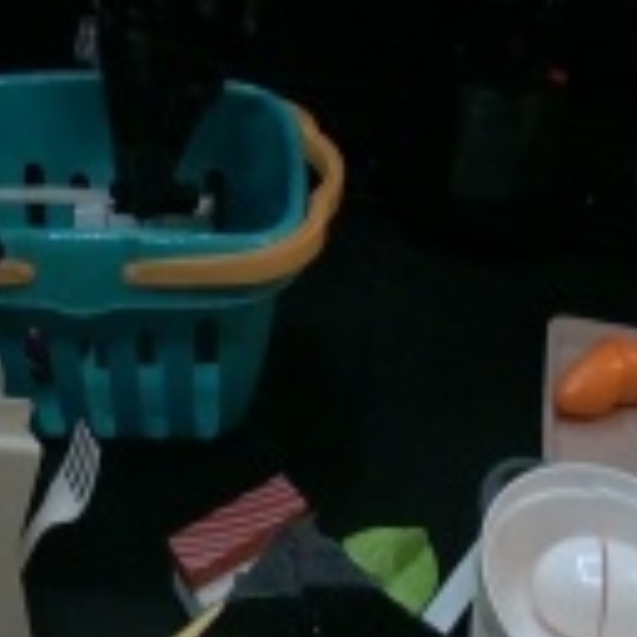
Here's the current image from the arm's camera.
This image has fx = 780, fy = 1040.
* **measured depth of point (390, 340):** 61cm
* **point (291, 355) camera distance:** 58cm
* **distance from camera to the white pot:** 35cm
